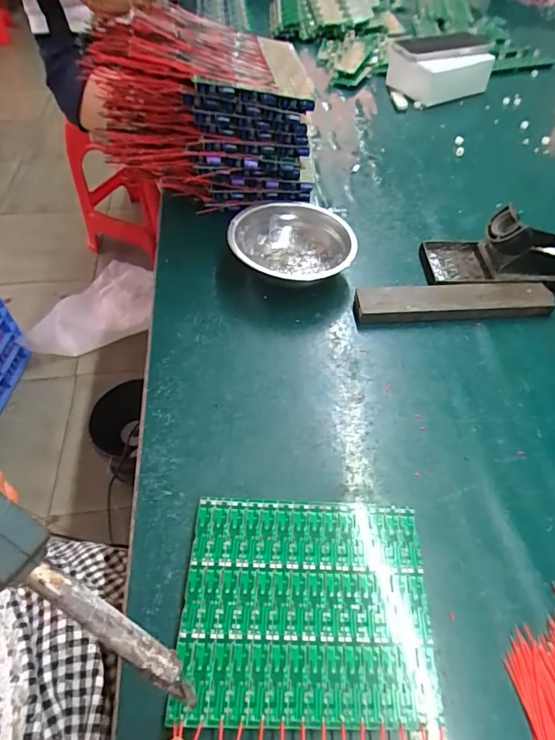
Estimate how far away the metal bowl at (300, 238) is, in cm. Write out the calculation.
Edges: (227, 241), (357, 241)
Actual size ≈ 14.0 cm
Size in the image = 357 − 227 = 130 px
Focal length ≈ 460 px
Distance = focal length × actual size / size in the image = 460 × 14.0 / 130 = 49.5 cm
